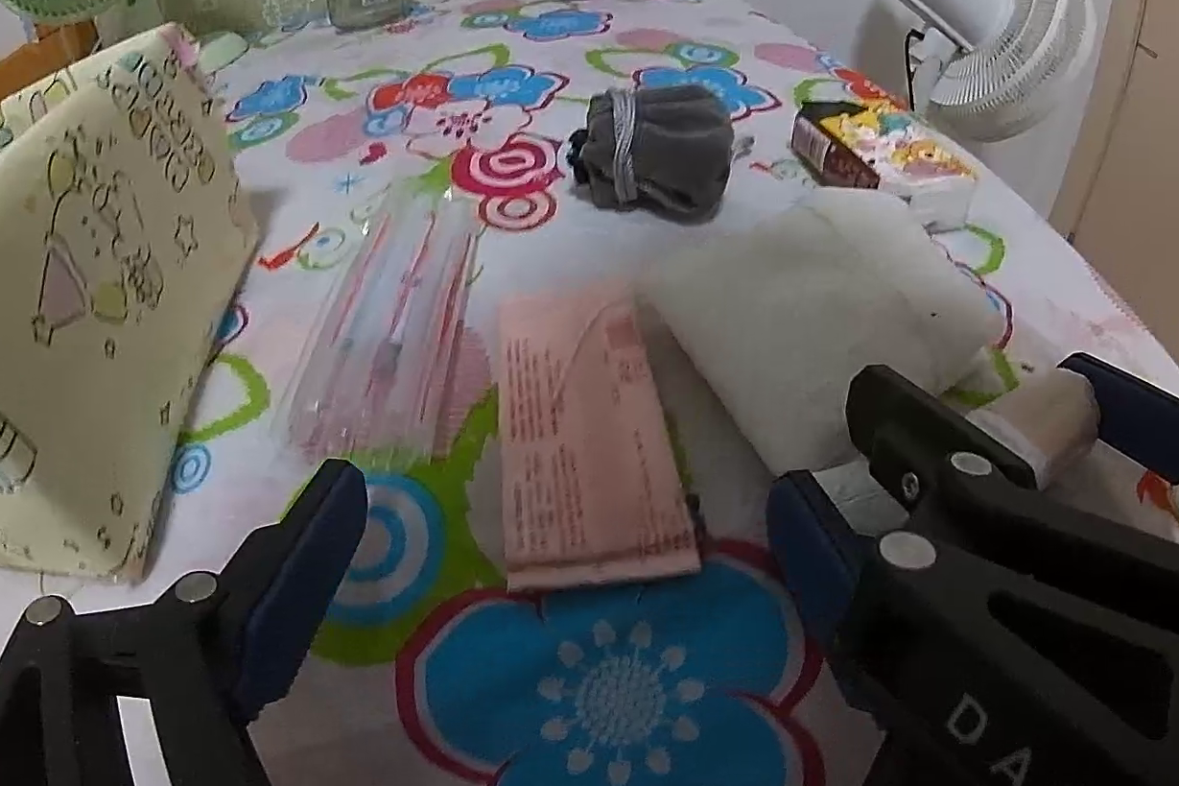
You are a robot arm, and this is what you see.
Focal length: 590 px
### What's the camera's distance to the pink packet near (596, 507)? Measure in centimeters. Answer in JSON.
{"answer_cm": 12.0}

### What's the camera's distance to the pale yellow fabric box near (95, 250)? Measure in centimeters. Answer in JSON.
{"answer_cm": 11.2}

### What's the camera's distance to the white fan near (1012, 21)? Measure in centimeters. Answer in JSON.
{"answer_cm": 47.2}

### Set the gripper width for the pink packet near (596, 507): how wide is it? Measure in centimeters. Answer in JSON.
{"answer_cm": 3.8}

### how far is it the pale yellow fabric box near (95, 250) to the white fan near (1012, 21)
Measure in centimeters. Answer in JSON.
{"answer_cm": 79.5}

